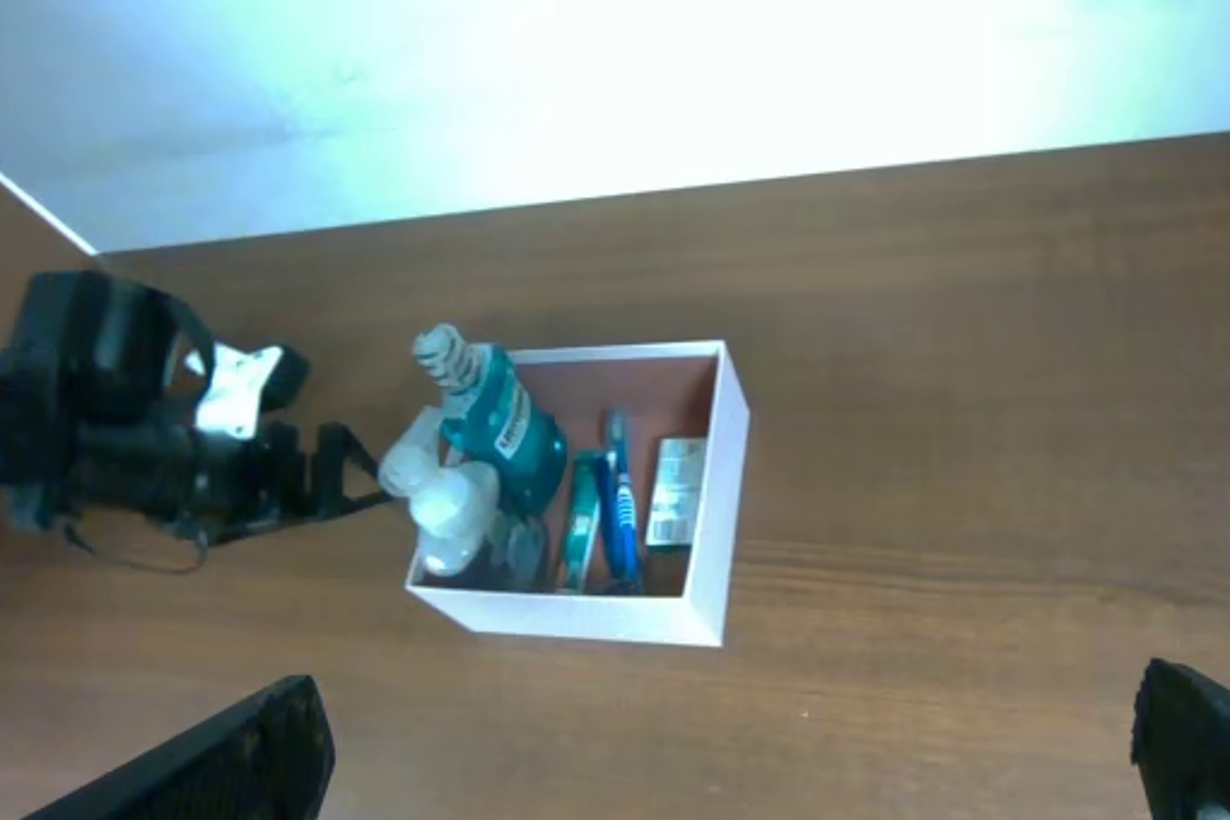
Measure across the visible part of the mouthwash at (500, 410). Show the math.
True size ≈ 6.7 cm
Endpoints: (452, 446), (526, 392)
Size in pixels = √((526 − 452)² + (446 − 392)²) = 92 px
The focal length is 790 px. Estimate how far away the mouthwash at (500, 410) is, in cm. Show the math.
Depth = focal length × true size / size in pixels = 790 × 6.7 / 92 = 57.5 cm
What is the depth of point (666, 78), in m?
0.693
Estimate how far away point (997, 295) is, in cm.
63.0
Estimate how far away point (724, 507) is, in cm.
55.0
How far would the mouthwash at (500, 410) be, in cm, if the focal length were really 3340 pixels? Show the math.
Depth = focal length × true size / size in pixels = 3340 × 6.7 / 92 = 243.2 cm
